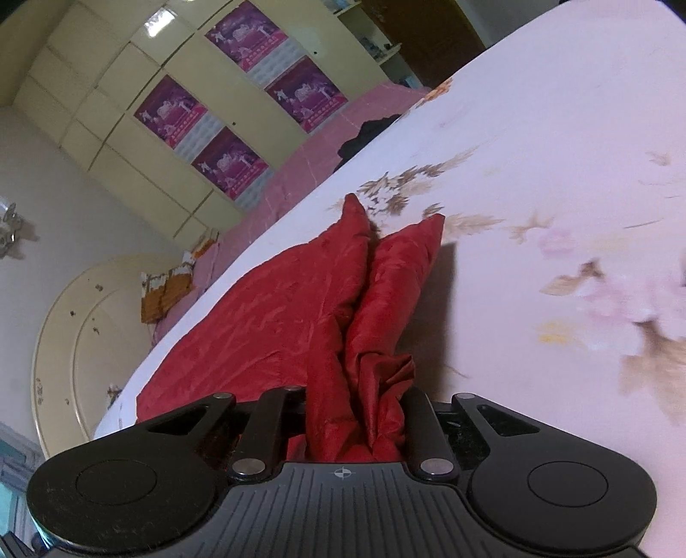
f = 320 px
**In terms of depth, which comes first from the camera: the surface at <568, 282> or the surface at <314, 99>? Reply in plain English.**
Going with the surface at <568, 282>.

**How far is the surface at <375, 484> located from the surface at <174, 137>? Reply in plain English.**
About 2.5 m apart.

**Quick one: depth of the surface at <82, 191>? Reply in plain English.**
1.6 m, roughly.

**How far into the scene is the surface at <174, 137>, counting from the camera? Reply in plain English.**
I'd say 1.9 m.

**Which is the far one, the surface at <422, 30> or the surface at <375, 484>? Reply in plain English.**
Farther: the surface at <422, 30>

